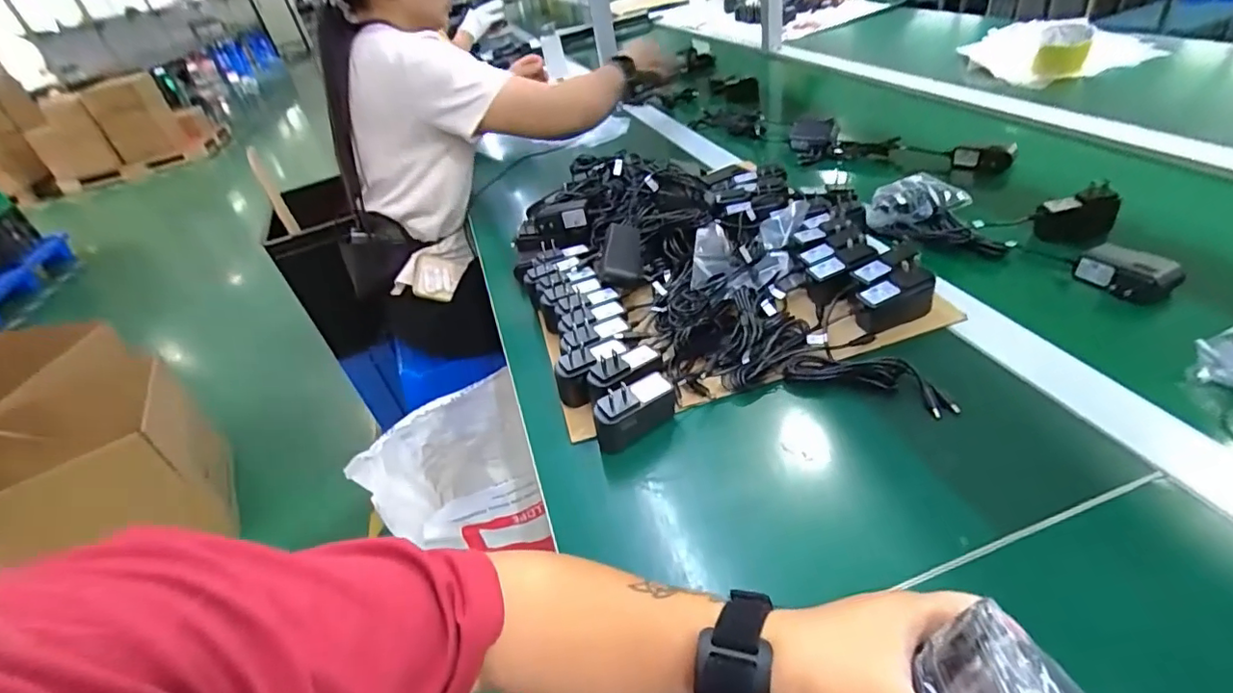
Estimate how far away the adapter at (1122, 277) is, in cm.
52.7
